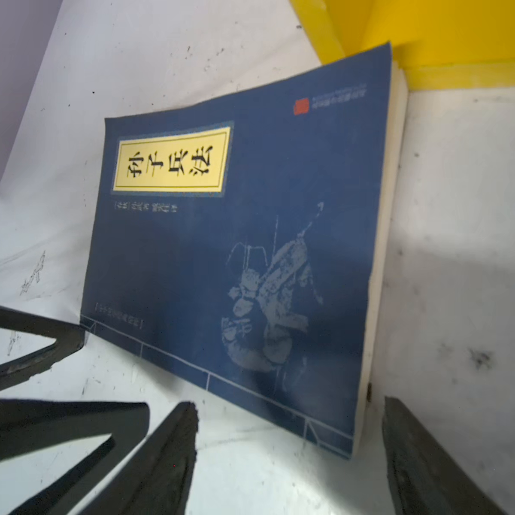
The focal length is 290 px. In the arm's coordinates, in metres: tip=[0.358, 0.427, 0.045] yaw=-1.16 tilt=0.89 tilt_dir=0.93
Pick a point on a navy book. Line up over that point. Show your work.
Navy book: at (243, 222)
Spot straight below the gripper: (299, 407)
Offset right in the picture ~ -0.024 m
Offset up in the picture ~ 0.068 m
Picture right, in the arm's axes = (cos(yaw), sin(yaw)) = (cos(-1.16), sin(-1.16)) = (0.399, -0.917)
Picture up, in the arm's axes = (-sin(yaw), cos(yaw)) = (0.917, 0.399)
Move = offset right * picture right + offset up * picture up = -0.024 * (0.399, -0.917) + 0.068 * (0.917, 0.399) = (0.053, 0.049) m
Goal = tip + move = (0.358, 0.427) + (0.053, 0.049) = (0.411, 0.476) m
Length of the move = sqrt(0.053**2 + 0.049**2) = 0.072 m
Lined up already (within 0.02 m)? 0.072 >= 0.02, so no
